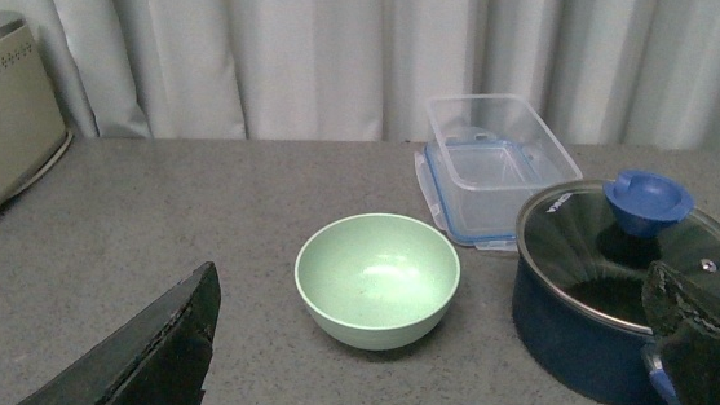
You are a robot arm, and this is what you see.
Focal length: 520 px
Relative to the gripper's fingertips, the green bowl at pixel (376, 278) is positioned 1.1 centimeters left, 26.7 centimeters down and 28.4 centimeters forward.
